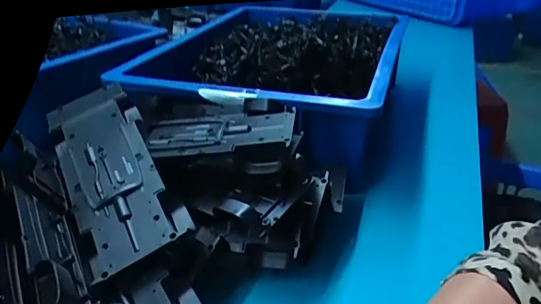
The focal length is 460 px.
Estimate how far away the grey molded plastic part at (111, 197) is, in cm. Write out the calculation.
Opposite edges: (68, 103), (143, 258)
Actual span ~ 14.2 cm
Span in pixels = sqrt((143 - 68)**2 + (258 - 103)**2) = 172 px
Depth = focal length * actual span / span in pixels = 460 * 14.2 / 172 = 38.0 cm
